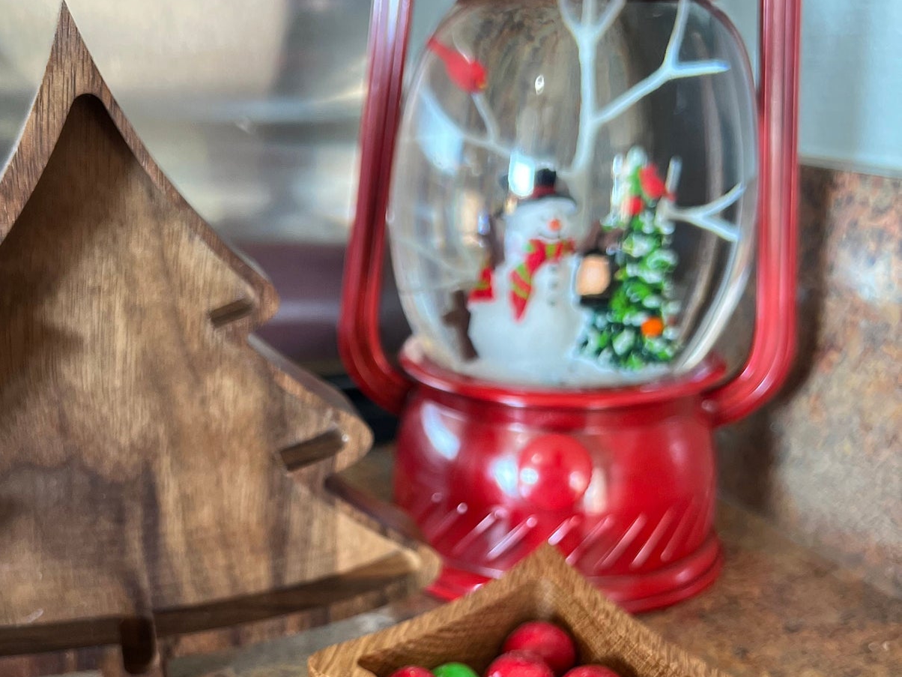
the snowman figurine at [530, 294] vs the lantern base at [562, 481] (larger) = The lantern base.
the glass globe dome at [576, 185] distance to camera = 39.0 cm.
